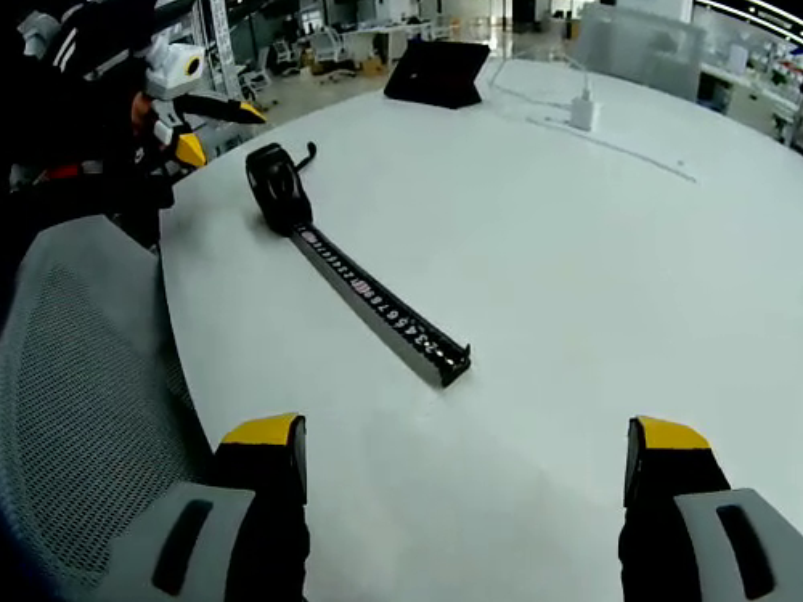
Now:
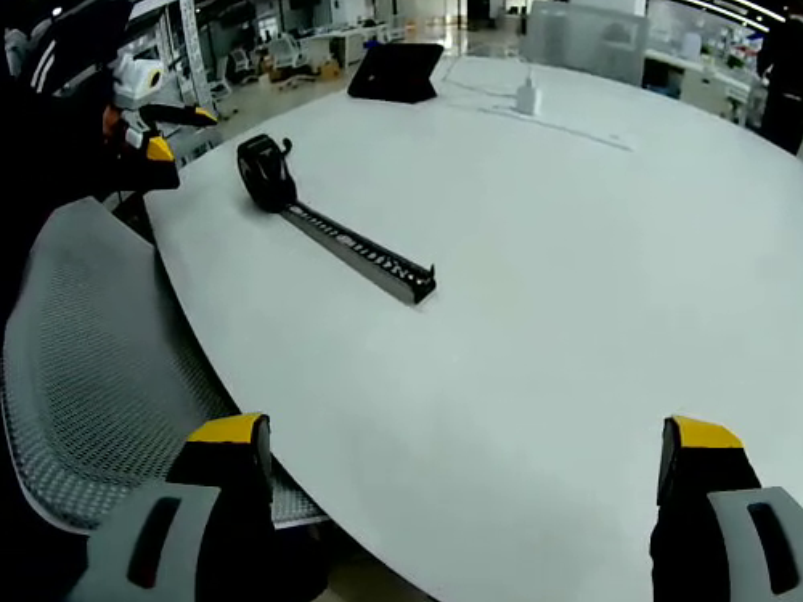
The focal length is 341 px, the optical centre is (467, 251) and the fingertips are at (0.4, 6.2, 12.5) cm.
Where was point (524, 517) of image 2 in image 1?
out of view
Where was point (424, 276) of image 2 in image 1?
[457, 355]
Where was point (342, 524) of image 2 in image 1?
out of view
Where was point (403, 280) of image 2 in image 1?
[430, 357]
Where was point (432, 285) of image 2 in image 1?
[465, 365]
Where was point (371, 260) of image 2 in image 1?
[391, 323]
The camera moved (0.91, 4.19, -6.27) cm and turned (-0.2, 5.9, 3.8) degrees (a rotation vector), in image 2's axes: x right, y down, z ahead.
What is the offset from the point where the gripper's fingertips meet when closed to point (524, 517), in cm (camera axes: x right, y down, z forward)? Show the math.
Match in image 1: out of view, so can't triangulate
Depth ~ 14.2 cm
Right of the camera ~ 3.1 cm
Down from the camera ~ 14.5 cm
Offset = (right, down, depth) - fingertips = (3.1, 14.5, 14.2) - (0.4, 6.2, 12.5) = (2.7, 8.3, 1.7) cm
Between the fingers? no
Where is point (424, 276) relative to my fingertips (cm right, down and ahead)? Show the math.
Match in image 1: (457, 355)
Lens distortion: small
Corrected for the turn = (457, 355) rotated by (0.2, -5.9, -3.8) degrees = (429, 356)
Shift in y = 356 - 276 = 80 px
Pixels from centre = 356 - 251 = 105 px
Depth = (focal length * move down - pixels from centre * move ahead) / shift = (341 * 4.19 - 105 * (-6.27)) / 80 = (1428.79 - (-658.35)) / 80 = 2087.14 / 80 = 26.1 cm
Right of the camera = (x - centre x) * depth / focal length = (424 - 467) * 26.1 / 341 = -3.3 cm
Down from the camera = (y - centre y) * depth / focal length = (276 - 251) * 26.1 / 341 = 1.9 cm
Offset = (right, down, depth) - fingertips = (-3.3, 1.9, 26.1) - (0.4, 6.2, 12.5) = (-3.7, -4.3, 13.6) cm
Between the fingers? no
